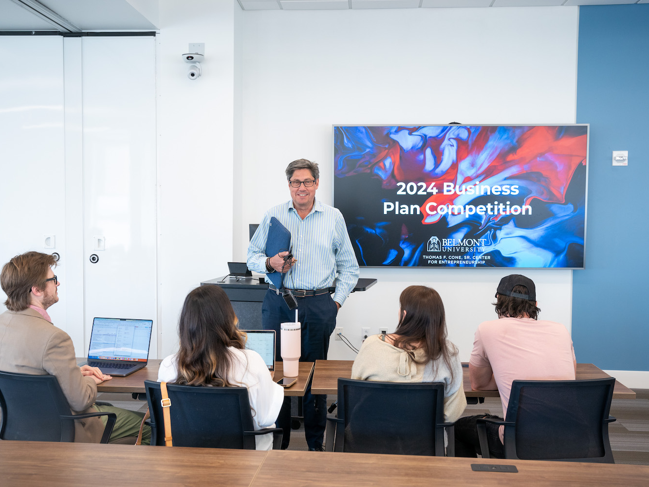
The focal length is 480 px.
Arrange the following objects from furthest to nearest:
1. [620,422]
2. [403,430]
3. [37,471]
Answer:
[620,422] > [403,430] > [37,471]

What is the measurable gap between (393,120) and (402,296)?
2730 millimetres

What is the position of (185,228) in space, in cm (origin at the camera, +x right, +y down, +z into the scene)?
(-120, -13, 411)

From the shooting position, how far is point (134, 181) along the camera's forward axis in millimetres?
4129

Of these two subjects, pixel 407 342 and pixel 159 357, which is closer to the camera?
pixel 407 342

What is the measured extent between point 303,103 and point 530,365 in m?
3.10

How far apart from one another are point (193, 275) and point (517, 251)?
9.17 feet

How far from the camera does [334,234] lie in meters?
2.93

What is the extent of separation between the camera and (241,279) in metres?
3.81

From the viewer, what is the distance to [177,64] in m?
4.03

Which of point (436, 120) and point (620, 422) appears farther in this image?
point (436, 120)

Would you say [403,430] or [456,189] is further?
[456,189]

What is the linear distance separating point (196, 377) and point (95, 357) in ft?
3.40

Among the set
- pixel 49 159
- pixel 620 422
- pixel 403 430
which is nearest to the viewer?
pixel 403 430

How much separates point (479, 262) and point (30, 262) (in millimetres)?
3381

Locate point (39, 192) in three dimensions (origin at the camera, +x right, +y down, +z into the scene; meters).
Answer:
(-2.48, -0.44, 4.12)

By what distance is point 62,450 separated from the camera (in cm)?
133

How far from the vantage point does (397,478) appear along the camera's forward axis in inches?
46.6

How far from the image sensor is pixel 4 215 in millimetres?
4129

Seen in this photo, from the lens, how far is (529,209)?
410 centimetres

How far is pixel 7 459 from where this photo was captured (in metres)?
1.28

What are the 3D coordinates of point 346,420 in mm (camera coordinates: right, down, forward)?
(82, 650, 1761)

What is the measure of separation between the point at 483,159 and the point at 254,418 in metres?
3.19
